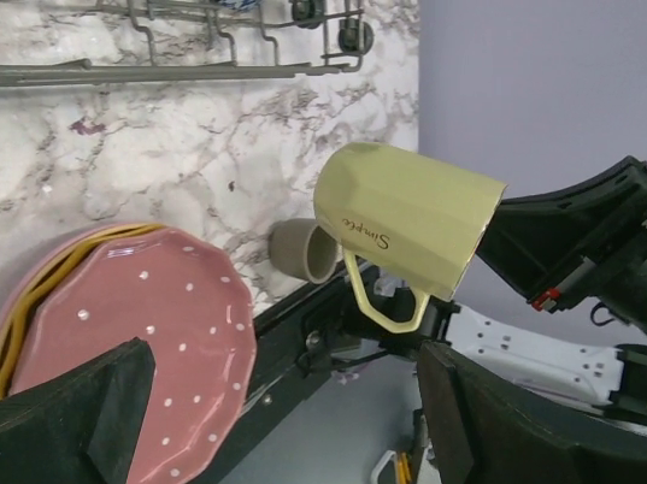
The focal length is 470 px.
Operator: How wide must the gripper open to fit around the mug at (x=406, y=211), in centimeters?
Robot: 11.0 centimetres
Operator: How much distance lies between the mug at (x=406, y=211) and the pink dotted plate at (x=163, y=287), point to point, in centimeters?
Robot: 17.4 centimetres
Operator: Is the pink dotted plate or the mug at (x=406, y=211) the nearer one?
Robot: the mug
